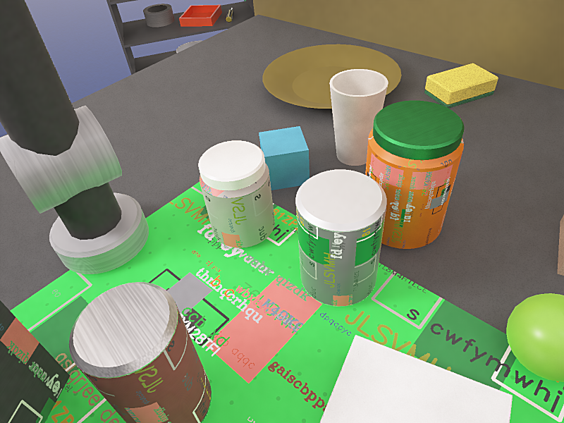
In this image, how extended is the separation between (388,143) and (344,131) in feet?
0.50

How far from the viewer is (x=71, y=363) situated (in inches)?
14.80

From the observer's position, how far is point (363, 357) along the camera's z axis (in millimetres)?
330

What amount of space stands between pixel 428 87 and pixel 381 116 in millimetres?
313

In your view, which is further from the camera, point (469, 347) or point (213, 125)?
point (213, 125)

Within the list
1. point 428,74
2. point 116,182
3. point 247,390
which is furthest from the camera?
point 428,74

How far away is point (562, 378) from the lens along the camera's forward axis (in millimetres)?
310

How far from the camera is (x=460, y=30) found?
0.70m

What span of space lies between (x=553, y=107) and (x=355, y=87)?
313mm

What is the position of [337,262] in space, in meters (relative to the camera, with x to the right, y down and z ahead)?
(0.045, 0.042, 0.349)

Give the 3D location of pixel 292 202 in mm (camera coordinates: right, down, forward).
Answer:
(12, -11, 509)

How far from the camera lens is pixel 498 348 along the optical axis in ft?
1.17

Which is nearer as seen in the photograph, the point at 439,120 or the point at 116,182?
the point at 439,120

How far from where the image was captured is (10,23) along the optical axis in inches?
11.59

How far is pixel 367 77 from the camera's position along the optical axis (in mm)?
519

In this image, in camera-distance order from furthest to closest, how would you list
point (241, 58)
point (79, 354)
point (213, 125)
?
1. point (241, 58)
2. point (213, 125)
3. point (79, 354)

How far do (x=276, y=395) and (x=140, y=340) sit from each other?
0.14 meters

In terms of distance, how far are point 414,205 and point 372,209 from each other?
0.08 m

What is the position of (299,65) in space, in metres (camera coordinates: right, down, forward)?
(0.032, -0.256, 0.748)

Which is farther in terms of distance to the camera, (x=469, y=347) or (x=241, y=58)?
(x=241, y=58)

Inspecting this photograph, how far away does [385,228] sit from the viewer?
42.9 centimetres

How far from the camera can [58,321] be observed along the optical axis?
40.8 centimetres

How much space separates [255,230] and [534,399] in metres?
0.28
